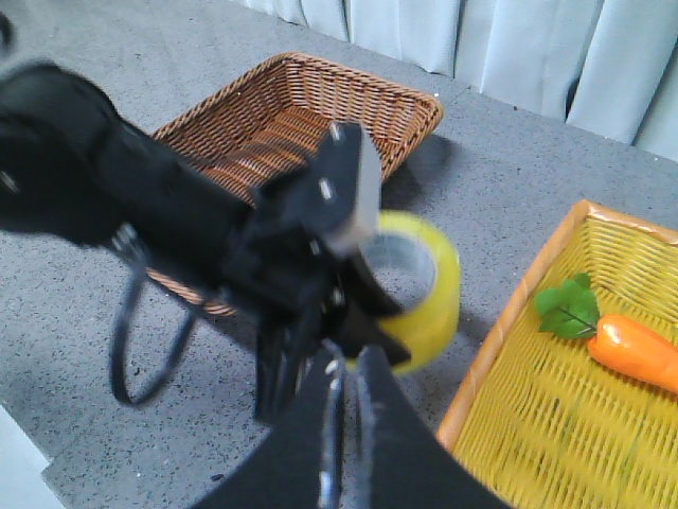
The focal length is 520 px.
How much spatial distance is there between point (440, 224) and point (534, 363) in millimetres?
179

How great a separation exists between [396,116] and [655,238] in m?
0.290

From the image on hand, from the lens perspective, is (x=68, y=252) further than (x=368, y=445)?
Yes

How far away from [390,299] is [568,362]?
6.97 inches

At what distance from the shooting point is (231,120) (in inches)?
23.82

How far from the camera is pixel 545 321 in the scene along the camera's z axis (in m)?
0.399

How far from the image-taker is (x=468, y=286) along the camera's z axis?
47.8cm

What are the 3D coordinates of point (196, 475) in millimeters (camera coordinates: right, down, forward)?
(-106, 168, 379)

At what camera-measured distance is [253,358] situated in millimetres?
440

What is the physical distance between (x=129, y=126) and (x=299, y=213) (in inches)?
3.38

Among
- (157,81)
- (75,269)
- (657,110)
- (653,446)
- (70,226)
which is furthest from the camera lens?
(157,81)

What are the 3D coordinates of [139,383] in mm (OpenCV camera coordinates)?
(-168, 115, 430)

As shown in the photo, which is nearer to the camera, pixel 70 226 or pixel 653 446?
pixel 70 226

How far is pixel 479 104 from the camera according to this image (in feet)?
2.187

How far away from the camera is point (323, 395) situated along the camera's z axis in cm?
9.0

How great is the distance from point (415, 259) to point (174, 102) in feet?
1.572

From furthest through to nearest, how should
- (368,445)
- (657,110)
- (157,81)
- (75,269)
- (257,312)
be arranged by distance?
(157,81)
(657,110)
(75,269)
(257,312)
(368,445)

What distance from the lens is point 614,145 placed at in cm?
59.9

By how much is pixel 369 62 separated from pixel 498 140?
0.241 m

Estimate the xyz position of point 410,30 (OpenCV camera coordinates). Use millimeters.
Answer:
(90, -284, 697)

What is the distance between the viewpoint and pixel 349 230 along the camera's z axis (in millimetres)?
224

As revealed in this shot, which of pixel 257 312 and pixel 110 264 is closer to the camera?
pixel 257 312

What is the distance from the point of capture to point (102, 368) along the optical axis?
44.1cm
